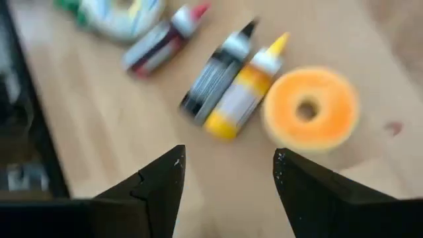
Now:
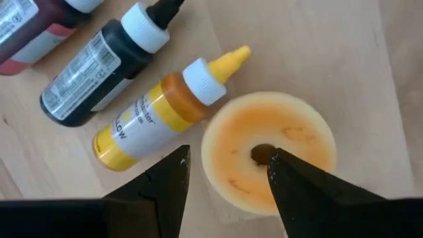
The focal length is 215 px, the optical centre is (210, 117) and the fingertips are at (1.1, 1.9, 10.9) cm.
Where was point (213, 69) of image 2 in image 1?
[269, 52]
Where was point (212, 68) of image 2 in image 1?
[269, 51]
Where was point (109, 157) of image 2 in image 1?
[216, 126]
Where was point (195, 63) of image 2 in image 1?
[260, 51]
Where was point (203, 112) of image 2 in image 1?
[267, 81]
